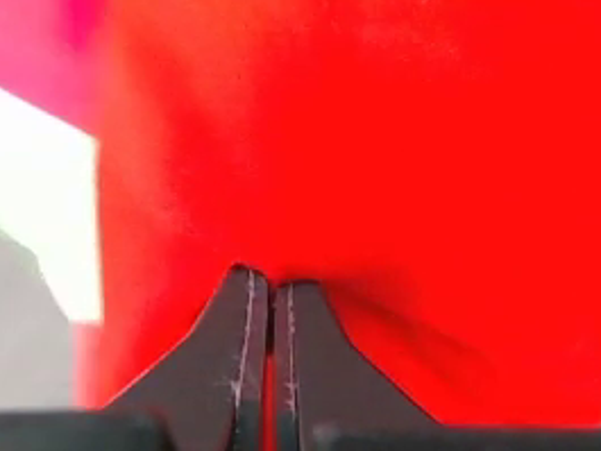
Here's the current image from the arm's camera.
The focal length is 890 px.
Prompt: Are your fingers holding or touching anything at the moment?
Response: The fingertips are right up against the red material, but I can't tell whether they are gripping it.

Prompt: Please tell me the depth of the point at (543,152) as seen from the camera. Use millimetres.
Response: 160 millimeters

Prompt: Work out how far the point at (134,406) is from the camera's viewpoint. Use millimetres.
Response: 89 millimeters

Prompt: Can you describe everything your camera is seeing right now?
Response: A bright red, fabric-like surface fills most of the view, with dark gripper fingers reaching in from the bottom. On the left there is a pink area at the top, a bright white patch below it and a grey area in the lower corner. The picture is rather blurry.

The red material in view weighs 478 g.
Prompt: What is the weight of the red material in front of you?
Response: 478 g

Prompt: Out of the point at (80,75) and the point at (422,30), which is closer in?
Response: the point at (422,30)

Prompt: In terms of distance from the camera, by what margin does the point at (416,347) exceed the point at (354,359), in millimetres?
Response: 47 millimeters

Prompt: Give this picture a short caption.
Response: Dark gripper fingers at red material

